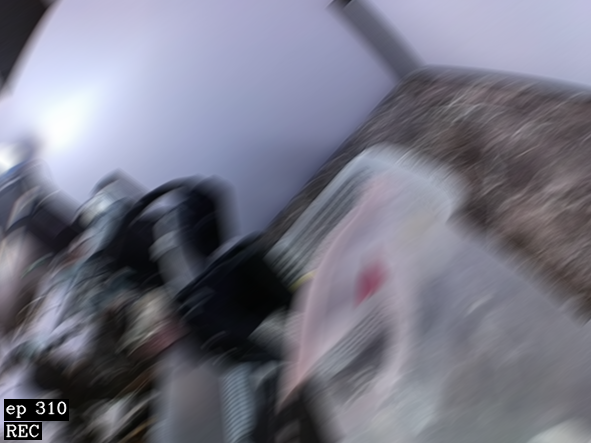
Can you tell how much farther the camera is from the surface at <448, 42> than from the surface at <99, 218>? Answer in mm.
Around 294 millimetres deeper.

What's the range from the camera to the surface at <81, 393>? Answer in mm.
1912 millimetres or so.

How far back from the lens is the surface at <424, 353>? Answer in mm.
I'd say 272 millimetres.

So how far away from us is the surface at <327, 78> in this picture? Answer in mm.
829 millimetres from the camera.

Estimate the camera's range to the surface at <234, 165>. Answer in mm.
That's 885 millimetres.

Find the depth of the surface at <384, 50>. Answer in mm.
Depth: 809 millimetres.

